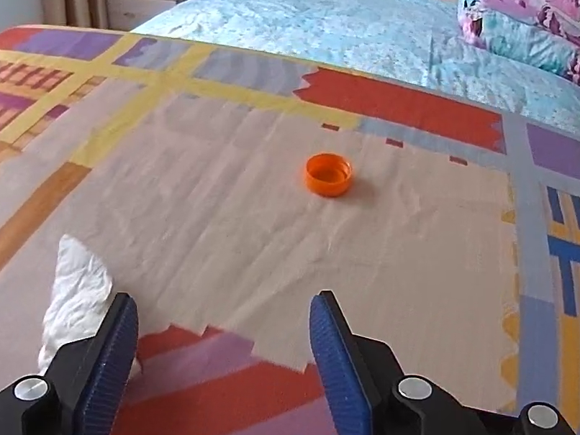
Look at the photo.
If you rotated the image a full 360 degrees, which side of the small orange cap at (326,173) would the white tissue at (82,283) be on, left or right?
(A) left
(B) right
(A) left

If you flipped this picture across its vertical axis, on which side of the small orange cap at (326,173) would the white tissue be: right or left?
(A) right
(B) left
(A) right

